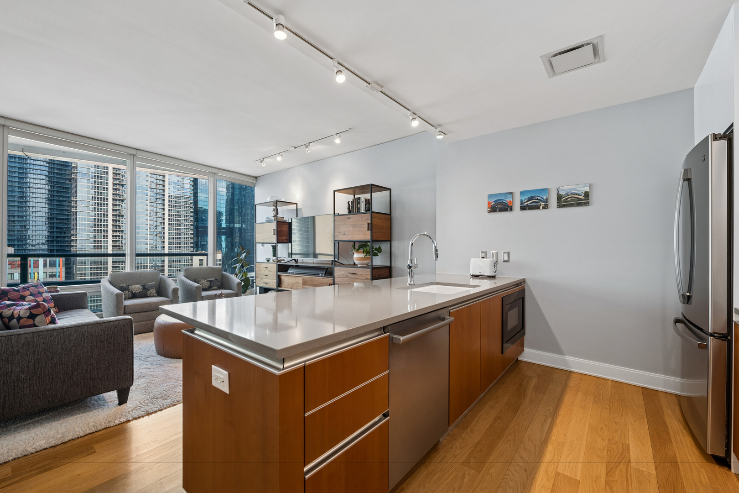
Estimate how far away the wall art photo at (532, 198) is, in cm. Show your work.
Edge pixels: (520, 199), (548, 199)
True size: about 28.7 cm
Size in pixels = 548 - 520 = 28 px
Focal length: about 310 px
Distance from the camera = focal length * true size / size in pixels = 310 * 28.7 / 28 = 317.8 cm
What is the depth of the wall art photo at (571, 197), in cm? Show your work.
Edge pixels: (556, 196), (589, 194)
True size: about 31.3 cm
Size in pixels = sqrt((589 - 556)^2 + (196 - 194)^2) = 33 px
Distance from the camera = focal length * true size / size in pixels = 310 * 31.3 / 33 = 294.0 cm
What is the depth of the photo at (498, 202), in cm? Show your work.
Edge pixels: (487, 202), (512, 202)
True size: about 27.5 cm
Size in pixels = 512 - 487 = 25 px
Distance from the camera = focal length * true size / size in pixels = 310 * 27.5 / 25 = 341.0 cm
